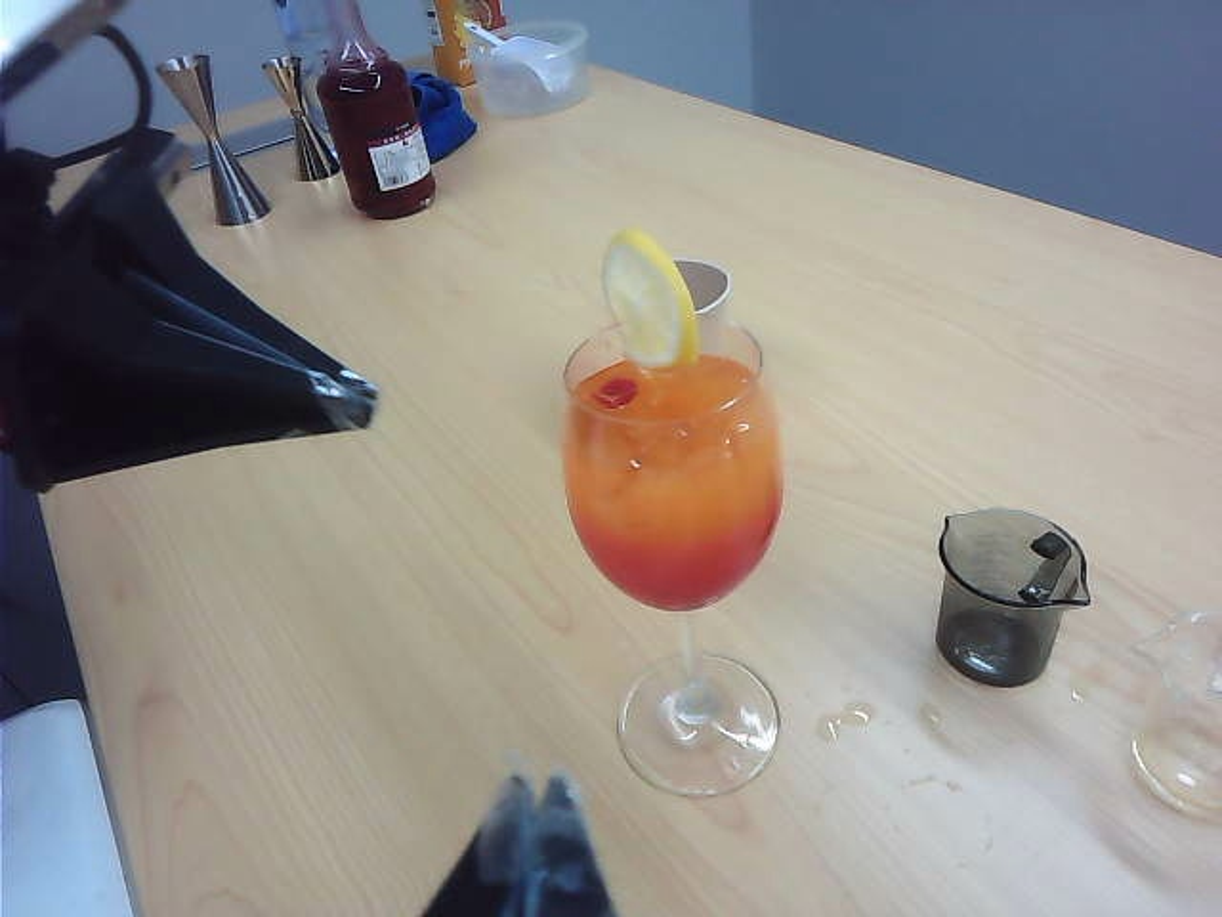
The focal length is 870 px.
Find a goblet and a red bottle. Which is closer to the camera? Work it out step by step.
Goblet: at (674, 476), depth ≈ 26.6 cm
Red bottle: at (377, 119), depth ≈ 83.3 cm
Compare the depths: 26.6 < 83.3
Closer: goblet
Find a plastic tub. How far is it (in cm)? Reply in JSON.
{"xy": [524, 69], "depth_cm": 107.6}
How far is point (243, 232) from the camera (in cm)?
92.0
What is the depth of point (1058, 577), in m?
0.387
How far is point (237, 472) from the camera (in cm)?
59.6
